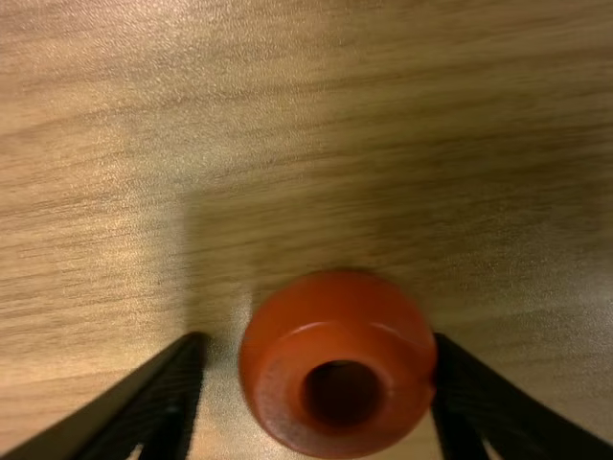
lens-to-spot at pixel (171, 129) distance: 7.4 cm
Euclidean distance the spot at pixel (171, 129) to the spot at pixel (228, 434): 8.5 cm
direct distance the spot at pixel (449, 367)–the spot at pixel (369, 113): 5.6 cm
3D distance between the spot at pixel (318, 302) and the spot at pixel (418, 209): 2.9 cm
